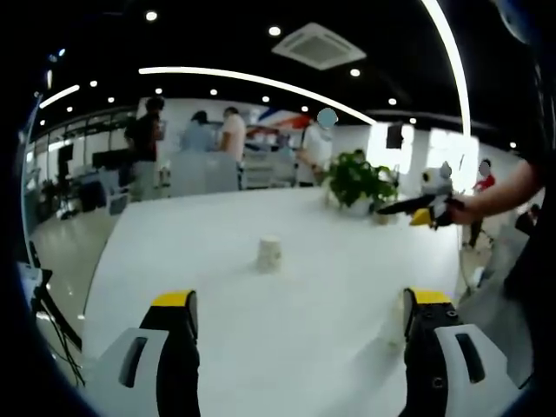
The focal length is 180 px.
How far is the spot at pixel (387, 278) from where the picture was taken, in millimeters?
Roughly 434 mm from the viewpoint.
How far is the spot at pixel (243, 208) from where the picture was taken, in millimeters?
Roughly 863 mm from the viewpoint.
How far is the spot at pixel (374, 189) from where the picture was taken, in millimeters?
Roughly 819 mm from the viewpoint.
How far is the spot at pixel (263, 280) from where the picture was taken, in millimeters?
Roughly 401 mm from the viewpoint.
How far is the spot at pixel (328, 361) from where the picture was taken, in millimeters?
Roughly 215 mm from the viewpoint.
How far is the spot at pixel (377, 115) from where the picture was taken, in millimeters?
Roughly 4985 mm from the viewpoint.
